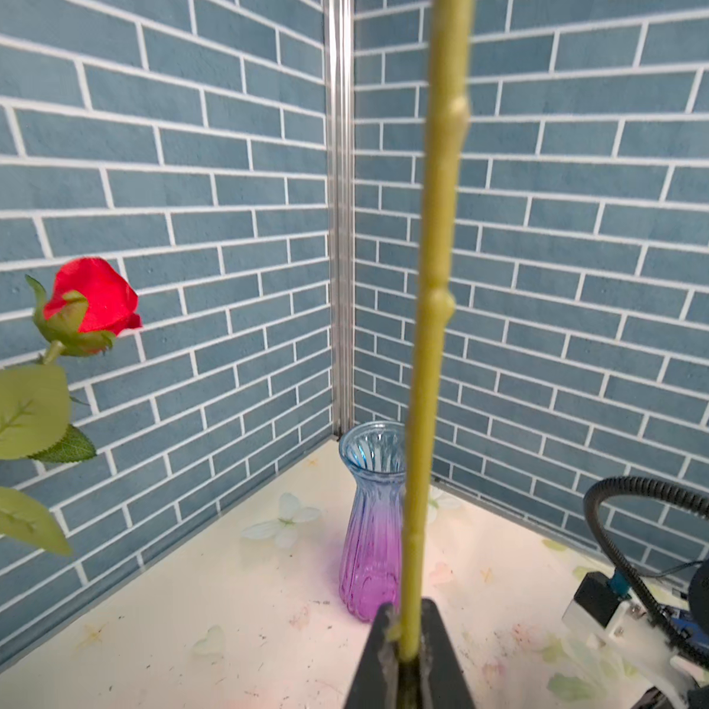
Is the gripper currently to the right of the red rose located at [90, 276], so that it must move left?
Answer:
yes
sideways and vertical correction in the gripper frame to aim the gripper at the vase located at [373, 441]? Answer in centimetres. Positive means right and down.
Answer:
[-3.7, 17.4]
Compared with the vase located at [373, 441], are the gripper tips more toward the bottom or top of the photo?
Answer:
bottom
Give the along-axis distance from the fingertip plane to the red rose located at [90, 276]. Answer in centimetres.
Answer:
20.7
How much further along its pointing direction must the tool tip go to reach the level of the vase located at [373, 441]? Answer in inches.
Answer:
12.2
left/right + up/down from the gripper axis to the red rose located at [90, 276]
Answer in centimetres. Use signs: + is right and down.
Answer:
[-21.4, -2.5]
